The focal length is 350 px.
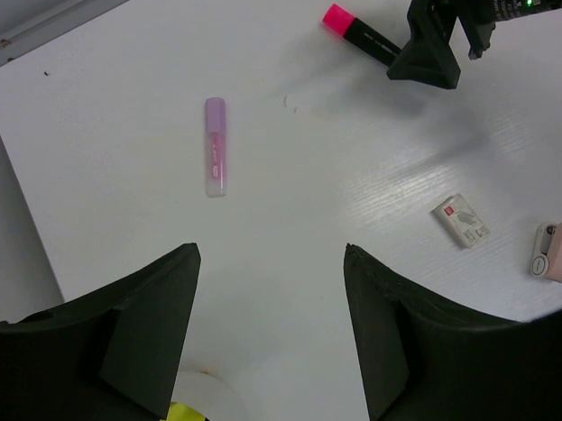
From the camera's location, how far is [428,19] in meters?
0.278

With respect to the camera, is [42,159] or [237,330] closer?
[237,330]

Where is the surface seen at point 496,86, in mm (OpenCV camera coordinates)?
(251, -144, 404)

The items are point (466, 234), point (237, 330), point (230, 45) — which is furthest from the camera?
point (230, 45)

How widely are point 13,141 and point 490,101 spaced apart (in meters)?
0.594

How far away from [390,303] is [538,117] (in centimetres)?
43.3

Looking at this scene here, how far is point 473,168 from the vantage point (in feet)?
1.314

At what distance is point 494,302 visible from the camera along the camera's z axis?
1.272 ft

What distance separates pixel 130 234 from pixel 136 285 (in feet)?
1.193

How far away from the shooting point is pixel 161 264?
0.389 feet

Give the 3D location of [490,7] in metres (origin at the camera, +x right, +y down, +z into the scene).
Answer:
(0.169, -0.164, 0.281)

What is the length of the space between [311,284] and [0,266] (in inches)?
16.06

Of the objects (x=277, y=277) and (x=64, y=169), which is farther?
(x=64, y=169)

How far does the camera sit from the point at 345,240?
40.8 centimetres

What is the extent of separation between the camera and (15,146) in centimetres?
45.5

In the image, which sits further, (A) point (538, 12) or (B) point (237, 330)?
(B) point (237, 330)

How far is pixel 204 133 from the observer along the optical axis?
1.420ft

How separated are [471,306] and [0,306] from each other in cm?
56.4

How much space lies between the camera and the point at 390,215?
405 mm

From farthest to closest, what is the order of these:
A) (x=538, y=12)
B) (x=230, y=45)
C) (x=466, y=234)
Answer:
(x=230, y=45)
(x=466, y=234)
(x=538, y=12)

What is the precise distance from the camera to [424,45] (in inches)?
12.30

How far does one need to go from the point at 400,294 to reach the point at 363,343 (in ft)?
0.110

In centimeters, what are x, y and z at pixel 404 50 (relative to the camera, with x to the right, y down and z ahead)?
(11.9, -15.4, 33.6)
